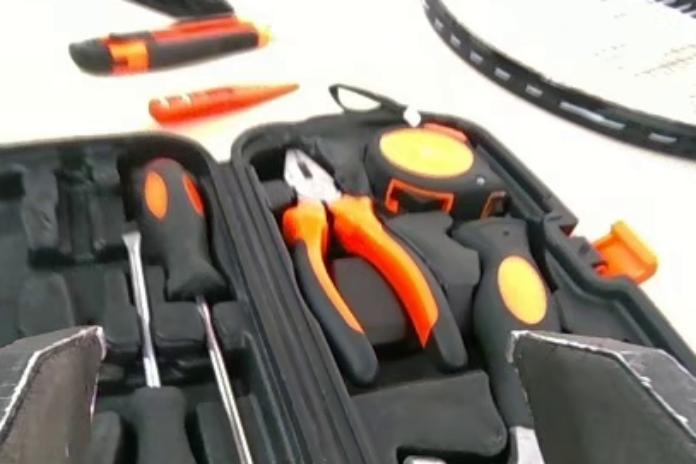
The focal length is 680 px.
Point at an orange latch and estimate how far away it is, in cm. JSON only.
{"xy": [623, 249], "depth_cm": 30.3}
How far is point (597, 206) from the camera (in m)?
0.372
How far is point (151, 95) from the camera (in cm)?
42.9
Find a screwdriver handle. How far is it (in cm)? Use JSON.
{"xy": [171, 204], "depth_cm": 29.8}
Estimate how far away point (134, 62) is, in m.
0.437
